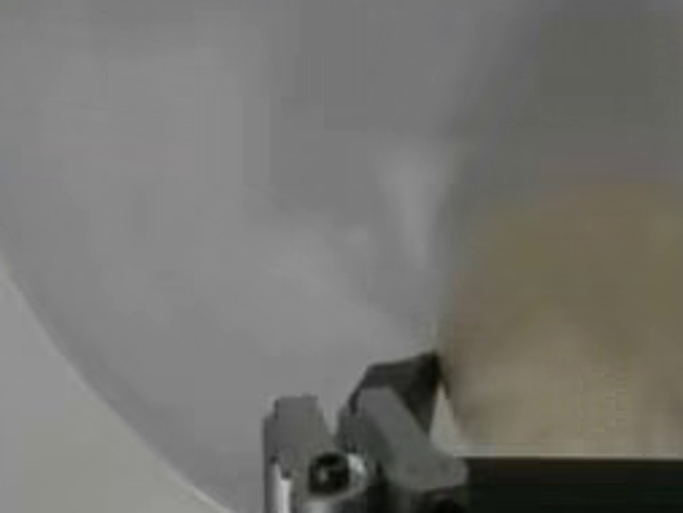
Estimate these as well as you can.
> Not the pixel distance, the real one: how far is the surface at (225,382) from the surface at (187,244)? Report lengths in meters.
Approximately 0.039 meters.
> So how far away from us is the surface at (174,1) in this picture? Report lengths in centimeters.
About 23.7 centimeters.
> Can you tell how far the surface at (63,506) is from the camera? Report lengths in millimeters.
Somewhere near 273 millimeters.
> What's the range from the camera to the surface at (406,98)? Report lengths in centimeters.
The surface at (406,98) sits about 23.4 centimeters away.
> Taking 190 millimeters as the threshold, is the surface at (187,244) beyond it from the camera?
yes
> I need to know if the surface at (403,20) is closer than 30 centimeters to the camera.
yes
